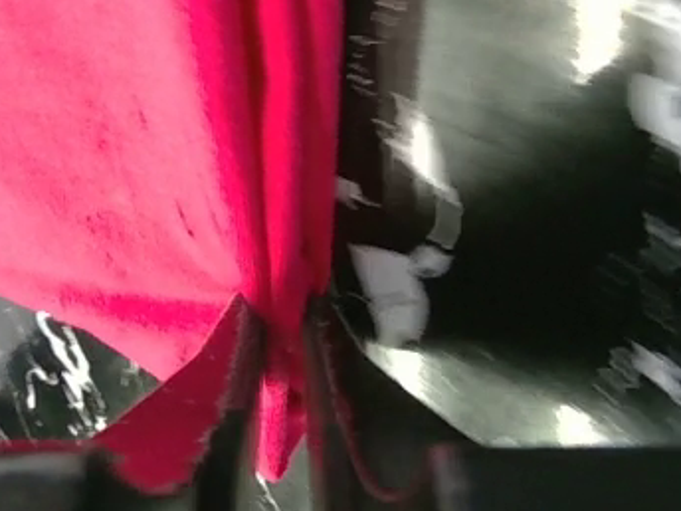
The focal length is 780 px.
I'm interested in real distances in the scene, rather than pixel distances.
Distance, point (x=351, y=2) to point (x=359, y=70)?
10 mm.
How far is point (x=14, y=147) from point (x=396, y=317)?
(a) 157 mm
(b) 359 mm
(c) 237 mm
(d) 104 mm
(d)
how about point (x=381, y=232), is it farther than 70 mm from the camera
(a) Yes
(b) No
(a)
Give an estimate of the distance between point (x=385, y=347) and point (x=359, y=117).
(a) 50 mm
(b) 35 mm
(b)
